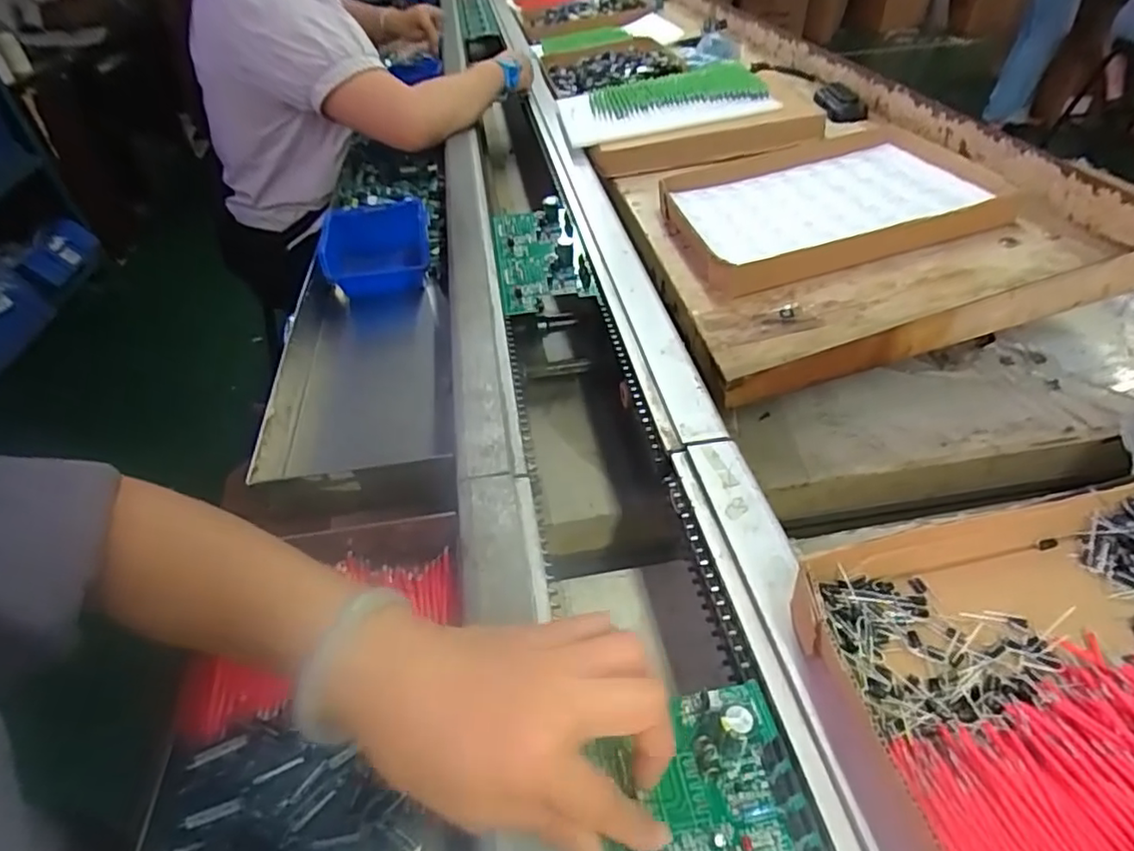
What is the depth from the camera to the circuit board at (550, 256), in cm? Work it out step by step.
Edges: (508, 212), (540, 313)
Physical size across the line of sight ≈ 11.6 cm
Size in pixels = √((540 − 508)² + (313 − 212)²) = 106 px
Focal length ≈ 610 px
Depth = focal length × physical size / size in pixels = 610 × 11.6 / 106 = 66.8 cm
